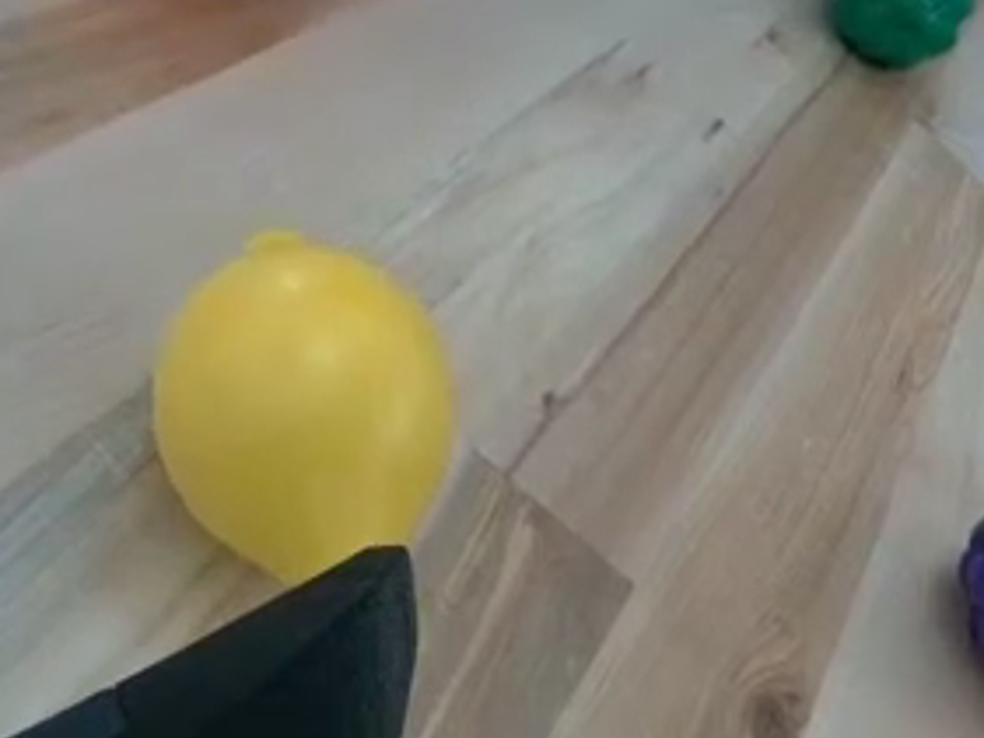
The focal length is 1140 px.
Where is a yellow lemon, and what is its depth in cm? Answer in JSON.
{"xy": [302, 407], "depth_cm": 15.3}
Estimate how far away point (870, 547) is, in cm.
26.4
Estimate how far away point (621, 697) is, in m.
0.201
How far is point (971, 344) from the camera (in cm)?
34.6
